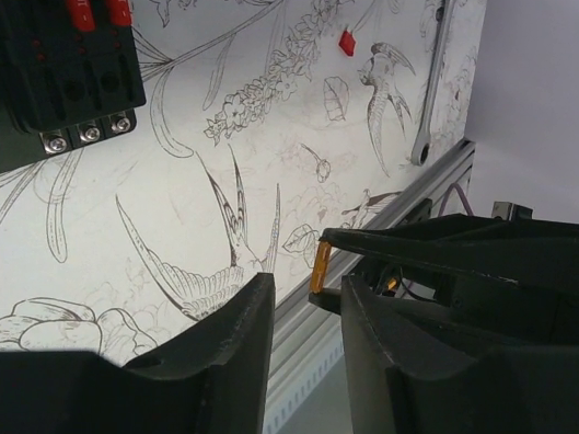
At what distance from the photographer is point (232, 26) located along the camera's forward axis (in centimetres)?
24.6

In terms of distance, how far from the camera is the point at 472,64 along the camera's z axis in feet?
1.960

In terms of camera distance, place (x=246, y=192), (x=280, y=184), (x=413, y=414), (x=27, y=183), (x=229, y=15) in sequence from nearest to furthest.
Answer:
(x=413, y=414) → (x=27, y=183) → (x=229, y=15) → (x=246, y=192) → (x=280, y=184)

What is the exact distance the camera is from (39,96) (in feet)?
0.521

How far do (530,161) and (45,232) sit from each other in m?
0.706

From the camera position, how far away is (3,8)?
0.144 meters

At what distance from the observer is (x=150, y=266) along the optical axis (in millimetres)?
249

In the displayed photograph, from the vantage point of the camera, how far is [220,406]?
65 mm

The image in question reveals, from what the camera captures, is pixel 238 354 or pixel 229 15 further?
pixel 229 15

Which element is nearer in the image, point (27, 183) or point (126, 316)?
point (27, 183)

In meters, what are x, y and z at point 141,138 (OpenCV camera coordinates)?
(-0.074, -0.039, 0.221)

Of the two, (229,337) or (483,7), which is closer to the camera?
(229,337)

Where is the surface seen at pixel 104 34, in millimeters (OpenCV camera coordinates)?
(-71, -70, 170)

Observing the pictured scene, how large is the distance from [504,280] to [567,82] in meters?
0.598

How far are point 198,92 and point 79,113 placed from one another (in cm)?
8.1

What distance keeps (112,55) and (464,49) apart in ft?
1.672

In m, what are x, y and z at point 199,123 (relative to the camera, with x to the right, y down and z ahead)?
(-0.051, -0.053, 0.247)

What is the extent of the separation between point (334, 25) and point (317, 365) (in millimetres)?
339

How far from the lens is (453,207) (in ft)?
2.413

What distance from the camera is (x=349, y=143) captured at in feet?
1.280

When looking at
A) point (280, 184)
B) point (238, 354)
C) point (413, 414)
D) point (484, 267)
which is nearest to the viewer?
point (413, 414)

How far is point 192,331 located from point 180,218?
169mm

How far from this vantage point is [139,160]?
22.3cm
